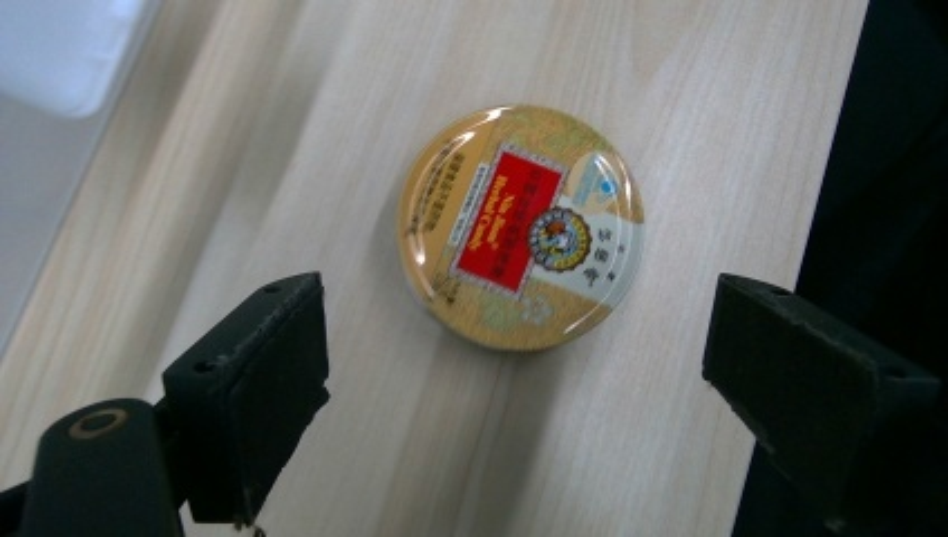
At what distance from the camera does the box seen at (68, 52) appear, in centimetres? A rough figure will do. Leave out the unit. 10
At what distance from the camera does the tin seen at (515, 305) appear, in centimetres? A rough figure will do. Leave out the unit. 13
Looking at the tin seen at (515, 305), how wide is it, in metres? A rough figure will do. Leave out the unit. 0.07
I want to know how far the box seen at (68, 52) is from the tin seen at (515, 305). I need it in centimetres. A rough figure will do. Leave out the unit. 12
